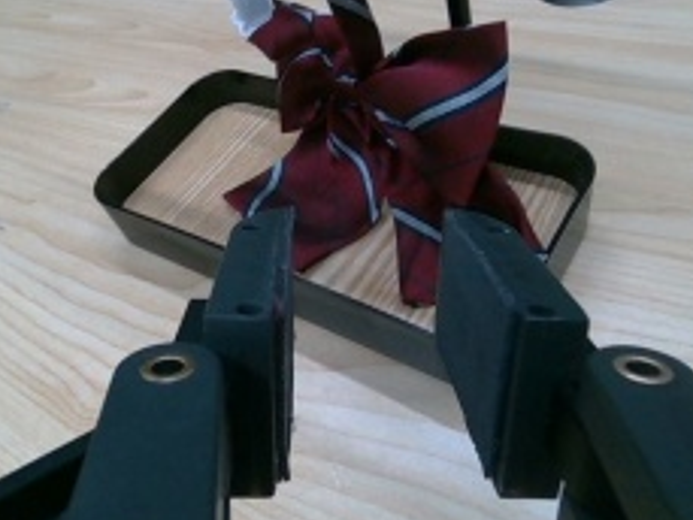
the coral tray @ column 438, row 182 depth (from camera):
not visible
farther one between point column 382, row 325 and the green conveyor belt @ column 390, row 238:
no green conveyor belt in this image
